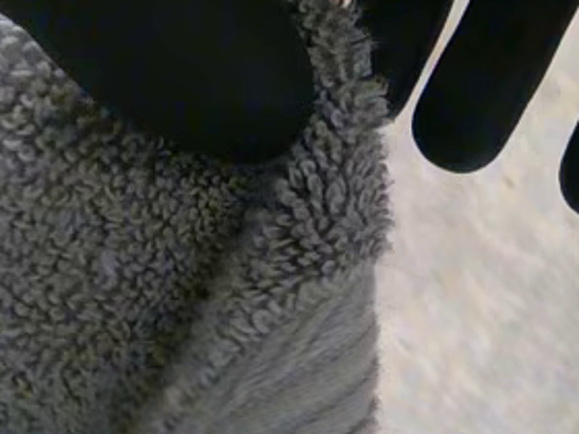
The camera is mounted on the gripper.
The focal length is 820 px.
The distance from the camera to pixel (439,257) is 0.738 m.
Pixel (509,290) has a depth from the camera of 0.693 m.
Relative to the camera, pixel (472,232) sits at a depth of 0.722 m.
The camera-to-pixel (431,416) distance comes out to 0.724 m.
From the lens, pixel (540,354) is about 0.670 m away.
